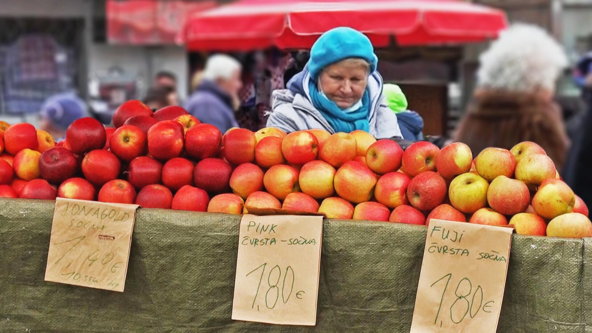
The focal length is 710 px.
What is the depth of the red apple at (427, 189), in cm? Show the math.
Opposite edges: (406, 191), (447, 191)
Real size ≈ 11.5 cm
Size in the image = 447 - 406 = 41 px
Depth = focal length · real size / size in the image = 710 · 11.5 / 41 = 199.1 cm
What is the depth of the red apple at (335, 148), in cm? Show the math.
Opposite edges: (319, 150), (357, 150)
Real size ≈ 11.6 cm
Size in the image = 357 - 319 = 38 px
Depth = focal length · real size / size in the image = 710 · 11.6 / 38 = 216.7 cm
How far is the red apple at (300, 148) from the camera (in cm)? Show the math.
Opposite edges: (281, 147), (318, 147)
Real size ≈ 11.5 cm
Size in the image = 318 - 281 = 37 px
Depth = focal length · real size / size in the image = 710 · 11.5 / 37 = 220.7 cm
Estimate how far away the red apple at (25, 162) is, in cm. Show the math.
Opposite edges: (27, 148), (27, 181)
Real size ≈ 10.6 cm
Size in the image = 181 - 148 = 33 px
Depth = focal length · real size / size in the image = 710 · 10.6 / 33 = 228.1 cm
